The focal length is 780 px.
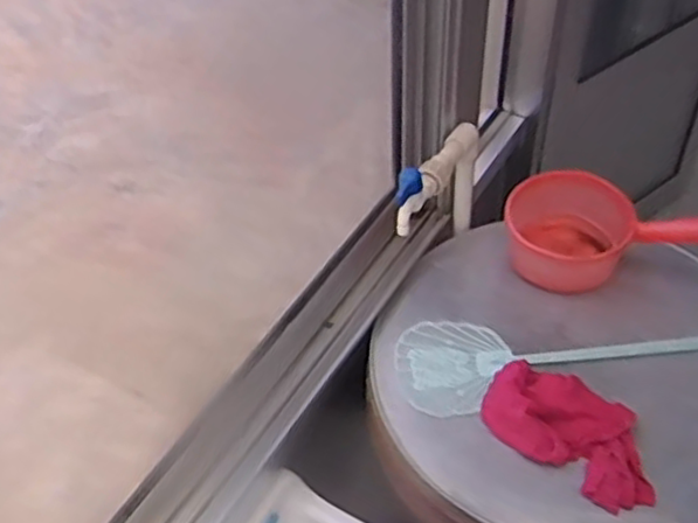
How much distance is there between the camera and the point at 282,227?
2187 millimetres

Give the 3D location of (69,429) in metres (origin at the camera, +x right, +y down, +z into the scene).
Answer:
(-0.588, 0.353, 1.632)

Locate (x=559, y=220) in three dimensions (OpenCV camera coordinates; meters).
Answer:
(0.312, -0.062, 1.170)

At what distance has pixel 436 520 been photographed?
0.91 meters

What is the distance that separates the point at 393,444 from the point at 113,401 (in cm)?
98.7

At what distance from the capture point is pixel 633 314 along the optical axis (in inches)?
42.06

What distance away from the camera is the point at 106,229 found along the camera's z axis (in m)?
2.17

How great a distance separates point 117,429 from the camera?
5.510 ft

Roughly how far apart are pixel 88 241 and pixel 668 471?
166.9 centimetres

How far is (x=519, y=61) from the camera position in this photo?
5.053 feet

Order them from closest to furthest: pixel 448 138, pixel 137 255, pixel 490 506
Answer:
1. pixel 490 506
2. pixel 448 138
3. pixel 137 255

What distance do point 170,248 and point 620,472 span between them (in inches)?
56.18

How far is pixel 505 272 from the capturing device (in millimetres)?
1132

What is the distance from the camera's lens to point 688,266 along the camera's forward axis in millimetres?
1124

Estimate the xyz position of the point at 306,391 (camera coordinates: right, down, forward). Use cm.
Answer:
(-5.5, 17.0, 102.1)

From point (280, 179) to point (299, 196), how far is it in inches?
3.76

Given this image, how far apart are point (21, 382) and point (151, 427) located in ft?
1.18

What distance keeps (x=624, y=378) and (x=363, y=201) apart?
139.4 cm

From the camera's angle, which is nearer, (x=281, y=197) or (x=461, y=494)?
(x=461, y=494)

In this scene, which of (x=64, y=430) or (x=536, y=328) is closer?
(x=536, y=328)

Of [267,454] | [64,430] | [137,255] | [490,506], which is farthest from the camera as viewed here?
[137,255]

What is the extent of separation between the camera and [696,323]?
1058 millimetres

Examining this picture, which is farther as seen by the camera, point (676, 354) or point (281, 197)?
point (281, 197)
